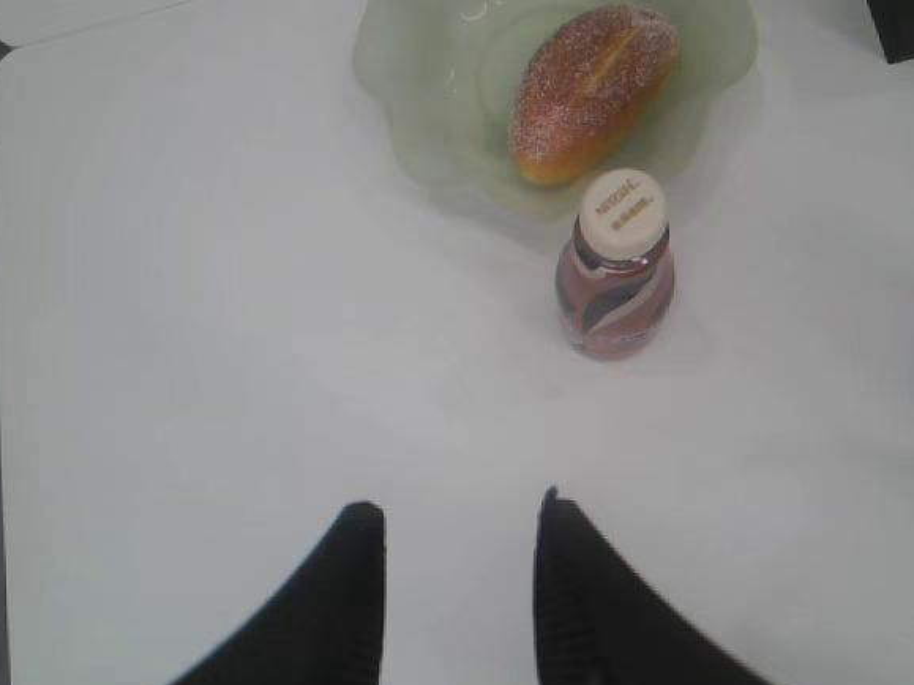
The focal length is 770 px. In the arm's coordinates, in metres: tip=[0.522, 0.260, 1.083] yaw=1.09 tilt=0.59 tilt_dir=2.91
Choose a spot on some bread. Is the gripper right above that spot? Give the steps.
Bread: at (595, 74)
Where the gripper would land: (545, 525)
Offset right in the image ≈ 0.033 m
Offset up in the image ≈ 0.231 m
Image right, in the arm's axes = (cos(yaw), sin(yaw)) = (cos(1.09), sin(1.09)) = (0.462, 0.887)
Image up, in the arm's axes = (-sin(yaw), cos(yaw)) = (-0.887, 0.462)
Move = offset right × image right + offset up × image up = 0.033 × (0.462, 0.887) + 0.231 × (-0.887, 0.462) = (-0.190, 0.136) m
Goal = tip + move = (0.522, 0.260) + (-0.190, 0.136) = (0.332, 0.396) m
Distance to move = √((-0.190)² + 0.136²) = 0.234 m
Lined up (within 0.02 m)? 0.234 ≥ 0.02, so no
